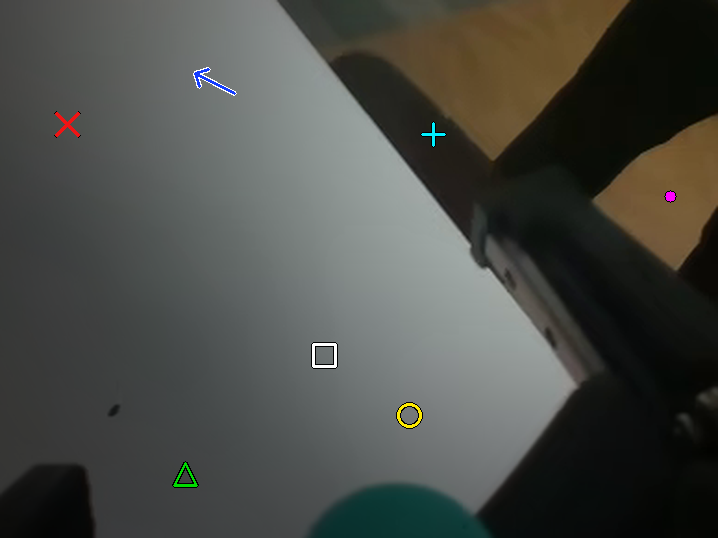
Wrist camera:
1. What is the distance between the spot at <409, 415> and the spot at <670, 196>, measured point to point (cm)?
234.2
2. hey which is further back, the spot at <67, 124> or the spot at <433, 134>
spot at <433, 134>
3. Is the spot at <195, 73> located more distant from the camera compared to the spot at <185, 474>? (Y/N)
Y
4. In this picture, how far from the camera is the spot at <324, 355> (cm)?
56.2
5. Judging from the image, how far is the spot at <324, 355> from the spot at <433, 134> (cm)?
70.2
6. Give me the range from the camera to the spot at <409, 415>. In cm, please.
58.0
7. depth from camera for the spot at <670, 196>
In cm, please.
278.6
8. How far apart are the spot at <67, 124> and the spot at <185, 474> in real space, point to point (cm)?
18.1
